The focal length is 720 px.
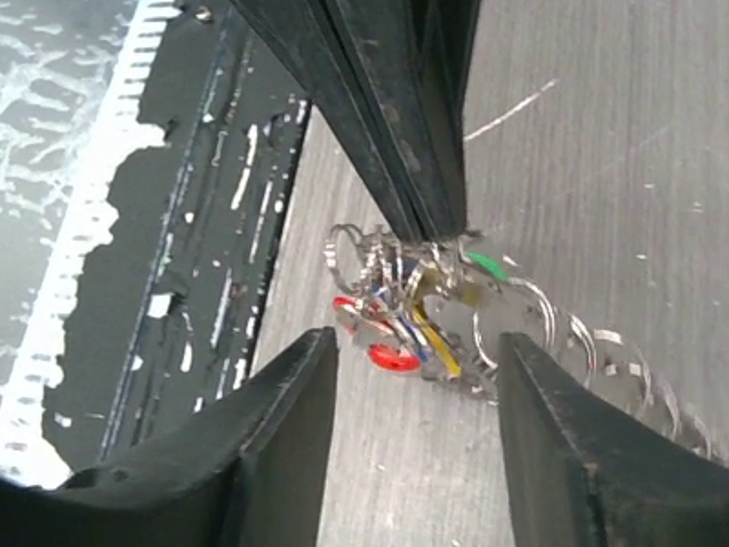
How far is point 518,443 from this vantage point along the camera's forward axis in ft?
0.37

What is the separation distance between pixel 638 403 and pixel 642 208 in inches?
3.47

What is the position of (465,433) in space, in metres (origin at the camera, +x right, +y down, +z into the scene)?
(0.043, 0.068, 0.303)

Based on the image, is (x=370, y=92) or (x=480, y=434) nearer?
(x=370, y=92)

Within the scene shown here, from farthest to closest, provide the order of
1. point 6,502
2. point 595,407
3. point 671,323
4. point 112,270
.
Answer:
point 112,270
point 671,323
point 595,407
point 6,502

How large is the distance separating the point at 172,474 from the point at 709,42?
34.3cm

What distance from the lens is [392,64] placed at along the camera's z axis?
13.0 centimetres

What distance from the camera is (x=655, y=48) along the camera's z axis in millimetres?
340

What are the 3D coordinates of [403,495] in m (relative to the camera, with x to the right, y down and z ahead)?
(0.017, 0.093, 0.302)

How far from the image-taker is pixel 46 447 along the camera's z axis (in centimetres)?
35.9

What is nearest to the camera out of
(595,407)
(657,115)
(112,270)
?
(595,407)

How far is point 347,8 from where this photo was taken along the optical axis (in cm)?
12.4

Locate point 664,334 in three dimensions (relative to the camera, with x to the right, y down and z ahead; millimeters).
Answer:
(126, 26, 292)

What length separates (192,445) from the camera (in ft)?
0.29

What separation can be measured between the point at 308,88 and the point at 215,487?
87mm

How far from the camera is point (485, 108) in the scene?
1.165ft

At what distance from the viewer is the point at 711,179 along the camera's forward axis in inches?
12.15

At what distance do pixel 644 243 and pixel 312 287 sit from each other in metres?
0.15

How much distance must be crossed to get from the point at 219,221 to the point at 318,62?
253 mm

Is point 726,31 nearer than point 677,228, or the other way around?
point 677,228

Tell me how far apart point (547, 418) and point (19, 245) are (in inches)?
15.00

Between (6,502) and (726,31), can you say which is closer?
(6,502)

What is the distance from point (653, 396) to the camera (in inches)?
11.23
